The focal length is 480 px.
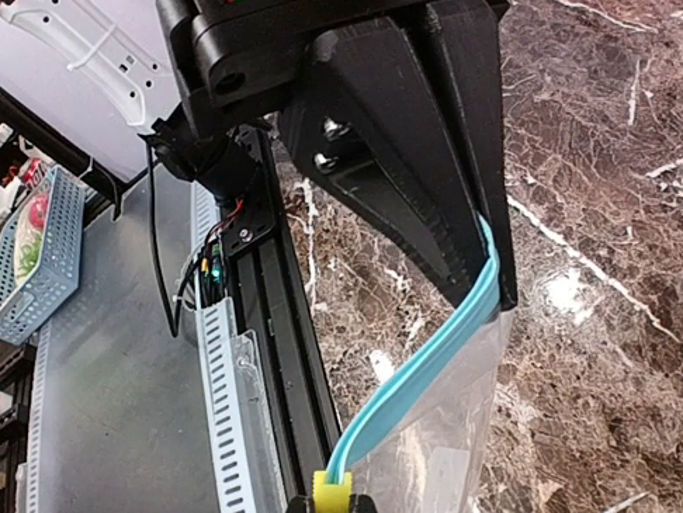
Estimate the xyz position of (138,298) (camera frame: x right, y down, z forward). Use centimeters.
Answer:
(-25.6, 5.2, 57.0)

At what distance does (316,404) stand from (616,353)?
228mm

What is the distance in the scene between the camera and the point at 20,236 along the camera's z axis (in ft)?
2.36

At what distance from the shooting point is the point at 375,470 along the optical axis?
316 mm

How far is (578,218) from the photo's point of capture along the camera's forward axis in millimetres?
330

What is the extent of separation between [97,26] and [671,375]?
20.18 inches

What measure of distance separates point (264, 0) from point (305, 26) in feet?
0.04

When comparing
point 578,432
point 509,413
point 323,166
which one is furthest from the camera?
point 509,413

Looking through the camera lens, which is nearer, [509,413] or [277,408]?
[509,413]

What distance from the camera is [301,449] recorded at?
1.156 feet

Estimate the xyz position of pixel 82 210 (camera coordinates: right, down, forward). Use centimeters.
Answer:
(-46.9, -8.7, 78.6)

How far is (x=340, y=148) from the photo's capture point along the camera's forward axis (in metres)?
0.14

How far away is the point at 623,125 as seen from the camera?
1.130 feet

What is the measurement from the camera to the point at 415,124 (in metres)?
0.10

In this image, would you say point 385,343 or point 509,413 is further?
point 385,343

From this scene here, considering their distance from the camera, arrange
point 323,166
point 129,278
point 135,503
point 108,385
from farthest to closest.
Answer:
1. point 129,278
2. point 108,385
3. point 135,503
4. point 323,166

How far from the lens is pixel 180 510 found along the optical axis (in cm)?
37.8

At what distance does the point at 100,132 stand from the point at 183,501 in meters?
0.56

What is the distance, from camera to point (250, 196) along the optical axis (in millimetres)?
534

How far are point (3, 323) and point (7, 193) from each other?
62.9 cm

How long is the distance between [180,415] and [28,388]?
39.3 centimetres

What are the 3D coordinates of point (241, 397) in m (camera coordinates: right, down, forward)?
(-0.089, 0.124, 0.408)
